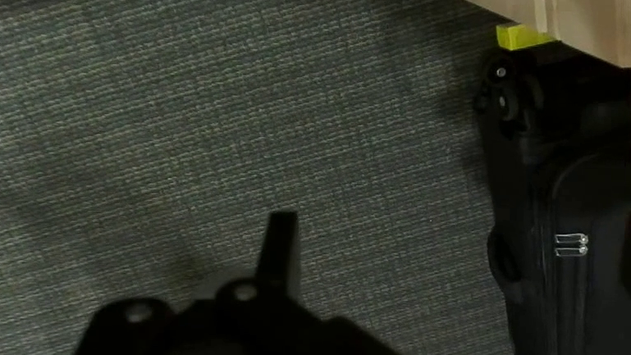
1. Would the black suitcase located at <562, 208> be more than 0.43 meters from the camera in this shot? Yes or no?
yes
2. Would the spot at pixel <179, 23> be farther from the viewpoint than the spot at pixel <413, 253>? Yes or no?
no
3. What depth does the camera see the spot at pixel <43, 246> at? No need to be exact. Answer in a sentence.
Its depth is about 0.96 meters.
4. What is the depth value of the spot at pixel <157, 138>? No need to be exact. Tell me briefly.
0.90 meters or so.
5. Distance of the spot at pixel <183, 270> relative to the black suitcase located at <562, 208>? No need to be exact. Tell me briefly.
Just about 0.59 meters.
